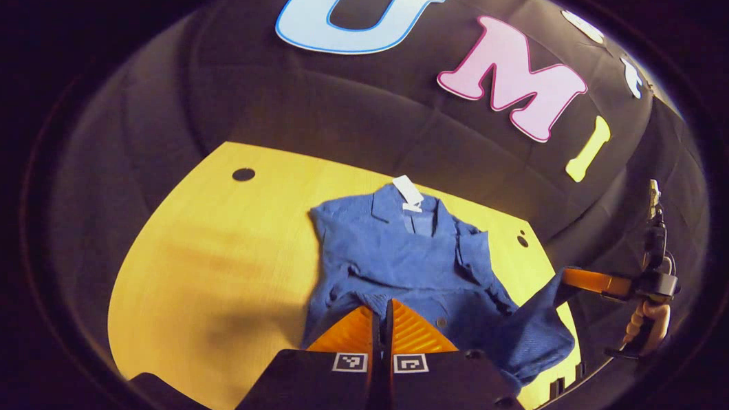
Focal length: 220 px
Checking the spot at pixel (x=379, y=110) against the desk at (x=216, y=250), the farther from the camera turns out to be the spot at pixel (x=379, y=110).
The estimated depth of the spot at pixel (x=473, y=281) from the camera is 0.367 m.
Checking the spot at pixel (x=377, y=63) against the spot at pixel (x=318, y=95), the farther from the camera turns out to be the spot at pixel (x=318, y=95).
